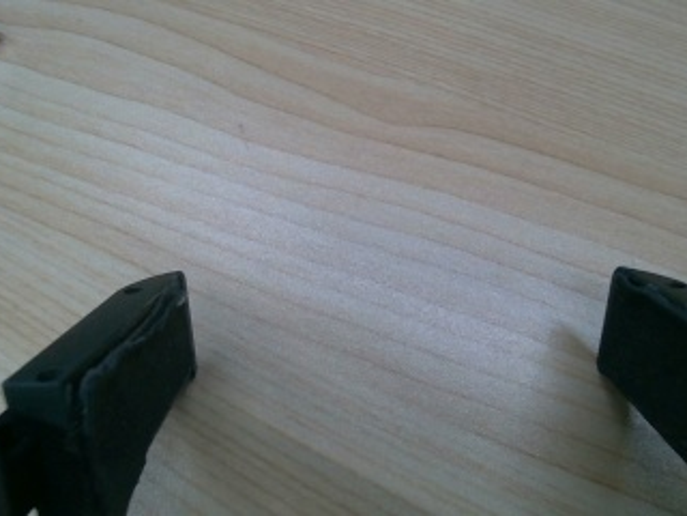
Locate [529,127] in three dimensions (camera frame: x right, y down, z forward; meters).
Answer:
(0.052, -0.037, 0.129)

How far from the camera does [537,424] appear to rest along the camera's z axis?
9.3 cm

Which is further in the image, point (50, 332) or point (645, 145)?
point (645, 145)

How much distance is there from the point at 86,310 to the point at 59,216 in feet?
0.095

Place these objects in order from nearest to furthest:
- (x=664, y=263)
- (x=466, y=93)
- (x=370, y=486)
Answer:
(x=370, y=486) < (x=664, y=263) < (x=466, y=93)

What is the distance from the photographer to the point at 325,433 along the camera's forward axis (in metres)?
0.094

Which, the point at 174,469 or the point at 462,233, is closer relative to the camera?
the point at 174,469

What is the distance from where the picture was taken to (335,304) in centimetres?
10.6

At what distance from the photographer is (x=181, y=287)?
0.083 metres

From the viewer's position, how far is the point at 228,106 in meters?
0.135

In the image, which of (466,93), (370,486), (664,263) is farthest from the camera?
(466,93)

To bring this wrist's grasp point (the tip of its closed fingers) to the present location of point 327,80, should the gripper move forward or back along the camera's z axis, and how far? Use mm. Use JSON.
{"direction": "forward", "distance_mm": 28}

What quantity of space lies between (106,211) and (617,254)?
0.416 feet

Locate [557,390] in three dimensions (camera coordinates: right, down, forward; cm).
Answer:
(4.5, 2.8, 9.6)

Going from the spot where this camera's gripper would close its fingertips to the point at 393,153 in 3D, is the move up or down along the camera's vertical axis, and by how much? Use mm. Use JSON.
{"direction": "up", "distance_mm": 35}

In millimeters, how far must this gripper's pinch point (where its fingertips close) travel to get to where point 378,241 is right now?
11

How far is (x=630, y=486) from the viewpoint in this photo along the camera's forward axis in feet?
0.287

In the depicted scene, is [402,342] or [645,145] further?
[645,145]

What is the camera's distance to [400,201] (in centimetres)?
11.9

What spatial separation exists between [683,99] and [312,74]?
0.362 ft

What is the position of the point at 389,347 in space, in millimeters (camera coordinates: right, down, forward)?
(10, 19, 101)

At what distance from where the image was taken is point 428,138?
128mm

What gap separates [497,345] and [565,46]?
0.340ft

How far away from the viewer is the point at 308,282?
4.29 inches

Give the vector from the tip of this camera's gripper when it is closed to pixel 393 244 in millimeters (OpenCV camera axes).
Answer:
(0, -10, 1)

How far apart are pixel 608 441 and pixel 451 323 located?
38 mm

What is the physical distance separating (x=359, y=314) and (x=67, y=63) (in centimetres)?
12.2
